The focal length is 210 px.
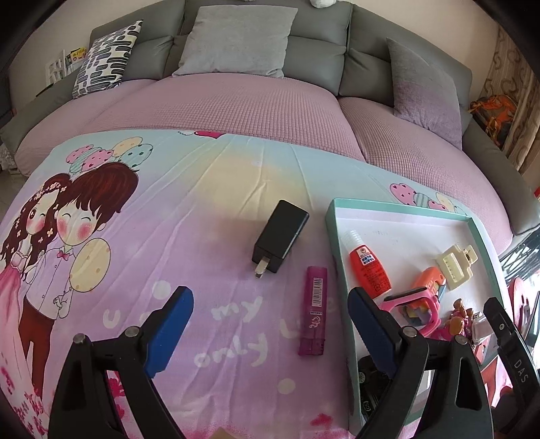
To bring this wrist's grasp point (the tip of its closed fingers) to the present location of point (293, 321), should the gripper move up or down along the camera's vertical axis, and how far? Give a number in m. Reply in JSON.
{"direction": "down", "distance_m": 0.040}

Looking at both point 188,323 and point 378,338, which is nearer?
point 378,338

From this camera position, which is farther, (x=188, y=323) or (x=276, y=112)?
(x=276, y=112)

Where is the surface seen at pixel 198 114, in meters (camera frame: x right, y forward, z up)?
(-0.144, 0.356, 0.241)

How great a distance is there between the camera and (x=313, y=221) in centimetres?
22.1

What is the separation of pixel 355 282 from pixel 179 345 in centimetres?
16.7

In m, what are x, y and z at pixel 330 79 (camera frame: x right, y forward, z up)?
(0.251, 0.645, 0.623)

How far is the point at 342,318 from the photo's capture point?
16.5cm

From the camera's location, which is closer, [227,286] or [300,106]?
[227,286]

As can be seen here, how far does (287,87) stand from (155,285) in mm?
606

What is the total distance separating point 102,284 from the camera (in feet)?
0.498

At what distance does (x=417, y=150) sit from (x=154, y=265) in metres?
0.587

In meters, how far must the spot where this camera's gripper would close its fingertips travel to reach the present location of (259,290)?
0.048

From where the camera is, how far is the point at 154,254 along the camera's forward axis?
0.177 m

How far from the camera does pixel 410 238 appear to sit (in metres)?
0.222

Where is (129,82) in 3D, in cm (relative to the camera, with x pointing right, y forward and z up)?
(-64.3, 59.6, 69.0)

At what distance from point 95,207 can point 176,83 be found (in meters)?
0.522

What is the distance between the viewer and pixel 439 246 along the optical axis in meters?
0.220

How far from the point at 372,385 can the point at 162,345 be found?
5.77 inches

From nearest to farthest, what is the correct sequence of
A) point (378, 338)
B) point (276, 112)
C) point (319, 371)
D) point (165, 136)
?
point (378, 338) → point (319, 371) → point (165, 136) → point (276, 112)

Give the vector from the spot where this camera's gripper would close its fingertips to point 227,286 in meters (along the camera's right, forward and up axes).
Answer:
(-0.036, 0.042, -0.012)

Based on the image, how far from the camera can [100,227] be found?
18.2 centimetres

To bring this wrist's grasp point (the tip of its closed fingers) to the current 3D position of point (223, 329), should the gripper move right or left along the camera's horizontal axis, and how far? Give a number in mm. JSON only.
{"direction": "left", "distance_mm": 37}

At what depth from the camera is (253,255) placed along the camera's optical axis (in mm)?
178

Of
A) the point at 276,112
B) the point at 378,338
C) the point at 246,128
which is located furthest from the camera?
the point at 276,112

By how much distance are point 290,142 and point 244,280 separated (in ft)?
0.891

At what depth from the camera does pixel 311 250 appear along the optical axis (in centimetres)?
20.2
